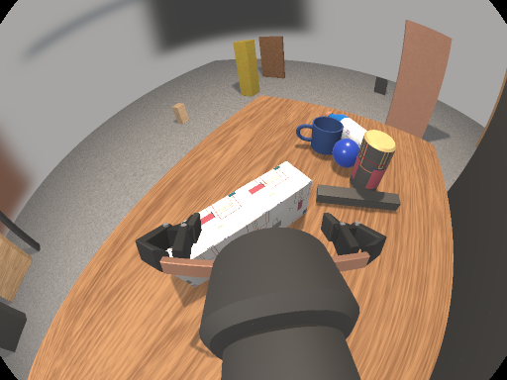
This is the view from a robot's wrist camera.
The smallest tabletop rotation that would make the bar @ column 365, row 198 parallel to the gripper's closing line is 14 deg.
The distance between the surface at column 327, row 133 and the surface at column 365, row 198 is 0.169 meters.
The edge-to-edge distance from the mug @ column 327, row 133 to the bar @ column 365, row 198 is 0.121 meters.
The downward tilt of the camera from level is 49 deg.
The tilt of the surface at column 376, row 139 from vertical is 89 deg.
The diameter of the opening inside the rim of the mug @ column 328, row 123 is 0.070 meters.
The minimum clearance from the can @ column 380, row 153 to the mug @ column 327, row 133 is 0.077 meters.
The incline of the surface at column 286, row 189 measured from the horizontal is 1 deg.
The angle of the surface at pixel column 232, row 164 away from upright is 90 deg.
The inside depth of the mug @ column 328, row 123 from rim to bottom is 0.066 meters.
